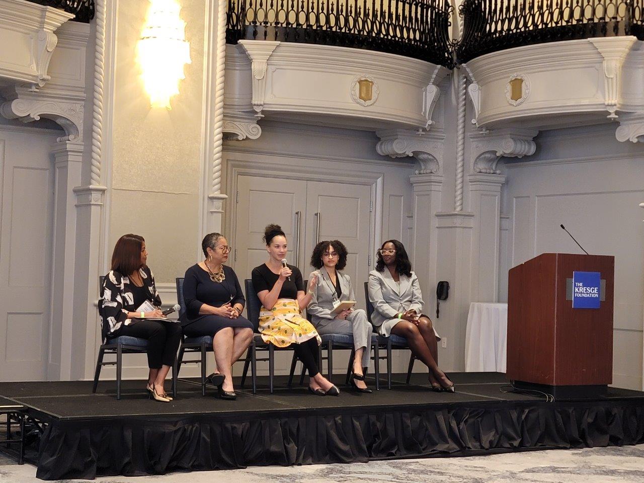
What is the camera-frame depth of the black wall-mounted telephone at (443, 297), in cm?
876.6
